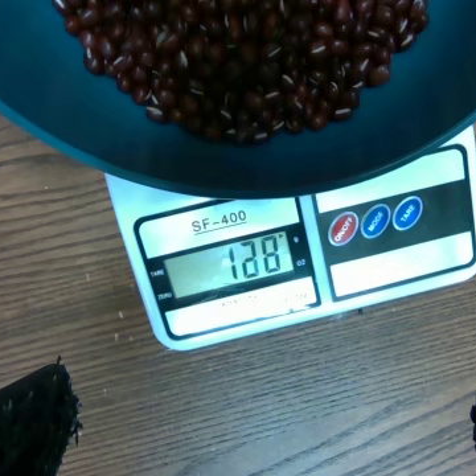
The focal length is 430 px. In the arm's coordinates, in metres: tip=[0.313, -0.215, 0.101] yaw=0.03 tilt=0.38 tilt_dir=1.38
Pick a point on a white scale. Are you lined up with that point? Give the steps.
White scale: pixel (250, 266)
Where the gripper would land: (265, 298)
Offset right in the image ≈ -0.007 m
Offset up in the image ≈ 0.014 m
Image right, in the arm's axes = (cos(yaw), sin(yaw)) = (cos(0.03), sin(0.03)) = (1.000, 0.030)
Image up, in the arm's axes = (-sin(yaw), cos(yaw)) = (-0.030, 1.000)
Move = offset right × image right + offset up × image up = -0.007 × (1.000, 0.030) + 0.014 × (-0.030, 1.000) = (-0.007, 0.014) m
New position = tip + move = (0.313, -0.215) + (-0.007, 0.014) = (0.306, -0.201) m
Distance to move = √((-0.007)² + 0.014²) = 0.016 m
Lined up (within 0.02 m)? 0.016 < 0.02, so yes
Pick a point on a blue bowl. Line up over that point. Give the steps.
Blue bowl: pixel (0, 40)
Where the gripper would land: (265, 298)
Offset right in the image ≈ -0.072 m
Offset up in the image ≈ 0.082 m
Image right, in the arm's axes = (cos(yaw), sin(yaw)) = (cos(0.03), sin(0.03)) = (1.000, 0.030)
Image up, in the arm's axes = (-sin(yaw), cos(yaw)) = (-0.030, 1.000)
Move = offset right × image right + offset up × image up = -0.072 × (1.000, 0.030) + 0.082 × (-0.030, 1.000) = (-0.074, 0.080) m
New position = tip + move = (0.313, -0.215) + (-0.074, 0.080) = (0.239, -0.135) m
Distance to move = √((-0.074)² + 0.080²) = 0.109 m
Lined up before moving (within 0.02 m)? 0.109 ≥ 0.02, so no
